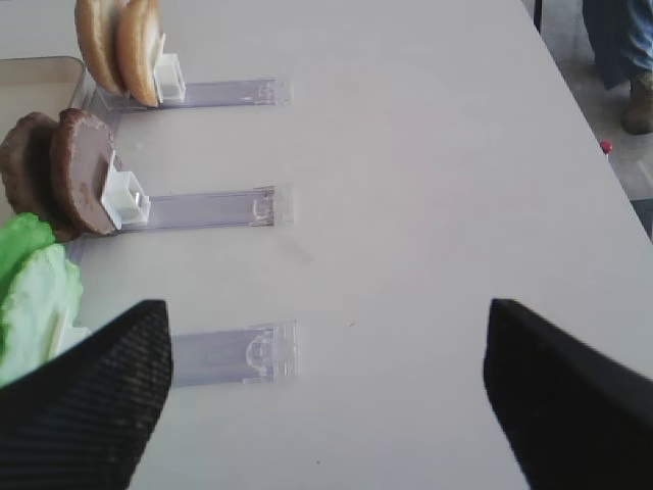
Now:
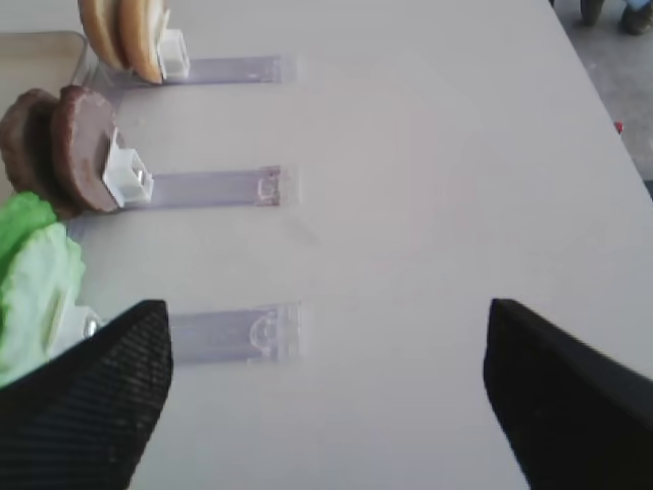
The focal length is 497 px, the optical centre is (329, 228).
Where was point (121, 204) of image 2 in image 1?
[119, 226]
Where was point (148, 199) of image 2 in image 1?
[145, 221]
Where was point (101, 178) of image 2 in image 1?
[99, 200]
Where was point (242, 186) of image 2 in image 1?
[237, 206]
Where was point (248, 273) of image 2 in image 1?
[244, 292]
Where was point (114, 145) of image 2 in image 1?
[112, 168]
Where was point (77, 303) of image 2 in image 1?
[75, 324]
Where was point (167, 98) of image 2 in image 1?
[164, 121]
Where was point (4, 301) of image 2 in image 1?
[5, 320]
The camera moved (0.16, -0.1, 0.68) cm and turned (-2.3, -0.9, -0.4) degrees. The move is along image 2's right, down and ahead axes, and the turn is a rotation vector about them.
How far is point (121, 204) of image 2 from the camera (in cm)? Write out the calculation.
Same point in image 1: (119, 226)
Lens distortion: small
Without the rotation = (119, 226) rotated by (2.3, 0.9, 0.4) degrees = (128, 205)
Shift in x = 128 − 121 = 7 px, too small to triangulate
Estimated depth ≈ 38.0 cm
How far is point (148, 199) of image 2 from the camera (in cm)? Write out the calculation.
Same point in image 1: (145, 221)
Lens distortion: small
Without the rotation = (145, 221) rotated by (2.3, 0.9, 0.4) degrees = (154, 200)
Shift in x = 154 − 148 = 6 px, too small to triangulate
Estimated depth ≈ 39.0 cm
